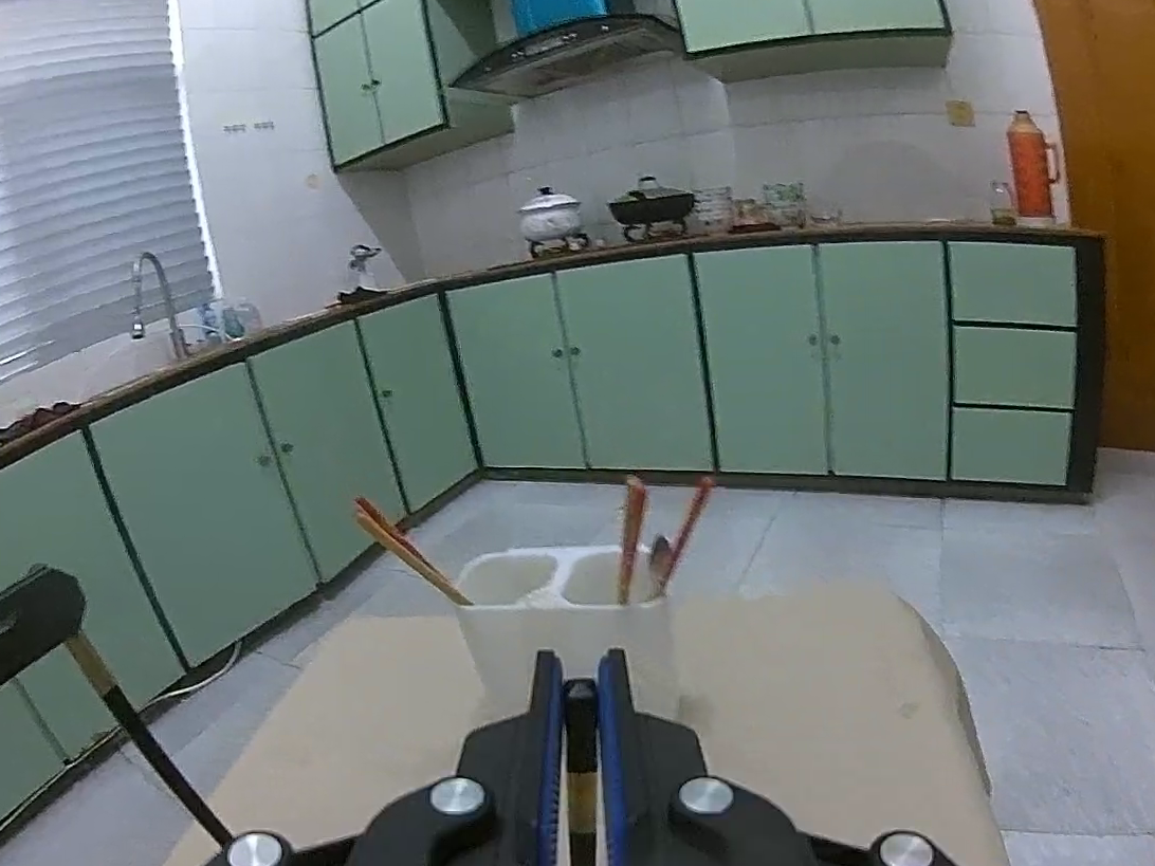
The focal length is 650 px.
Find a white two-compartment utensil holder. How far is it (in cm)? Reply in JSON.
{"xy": [537, 596], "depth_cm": 42.1}
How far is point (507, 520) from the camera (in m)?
2.087
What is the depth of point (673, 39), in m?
1.682
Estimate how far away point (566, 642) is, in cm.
42.0
